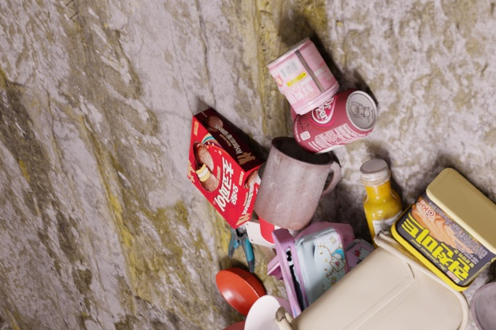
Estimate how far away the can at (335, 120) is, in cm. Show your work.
Opposite edges: (297, 141), (375, 102)
Real span ~ 11.5 cm
Apparent span = sqrt((375 - 297)**2 + (141 - 102)**2) = 87 px
Focal length ~ 720 px
Distance = focal length * real span / apparent span = 720 * 11.5 / 87 = 95.2 cm
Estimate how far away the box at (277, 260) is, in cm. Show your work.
Opposite edges: (267, 263), (372, 249)
Real span ~ 17.1 cm
Apparent span = sqrt((372 - 267)**2 + (263 - 249)**2) = 106 px
Distance = focal length * real span / apparent span = 720 * 17.1 / 106 = 116.2 cm
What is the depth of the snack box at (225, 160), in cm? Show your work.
Opposite edges: (210, 107), (235, 228)
Real span ~ 20.1 cm
Apparent span = sqrt((235 - 210)**2 + (228 - 107)**2) = 124 px
Distance = focal length * real span / apparent span = 720 * 20.1 / 124 = 116.7 cm
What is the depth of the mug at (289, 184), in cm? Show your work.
Opposite edges: (293, 138), (268, 222)
Real span ~ 12.5 cm
Apparent span = sqrt((293 - 268)**2 + (222 - 138)**2) = 88 px
Distance = focal length * real span / apparent span = 720 * 12.5 / 88 = 102.3 cm
